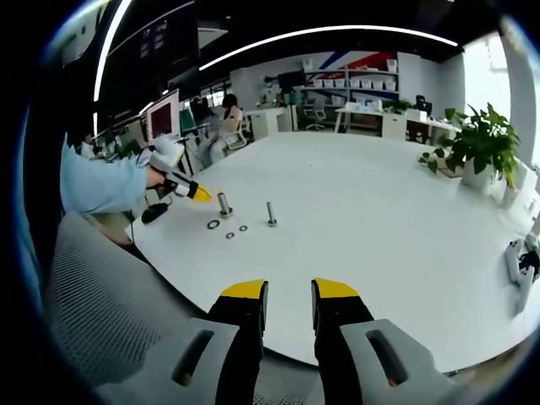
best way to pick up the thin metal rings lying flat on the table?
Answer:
pinch gently by the outer edges
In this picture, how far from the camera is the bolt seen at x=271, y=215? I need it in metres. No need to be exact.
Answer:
0.40
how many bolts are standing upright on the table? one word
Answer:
Two
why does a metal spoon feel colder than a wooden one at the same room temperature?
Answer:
Metal conducts heat away from your hand faster than wood does.
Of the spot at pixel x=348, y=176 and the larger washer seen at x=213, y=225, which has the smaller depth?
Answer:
larger washer seen at x=213, y=225
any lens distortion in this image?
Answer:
yes, strong fisheye with dark corners
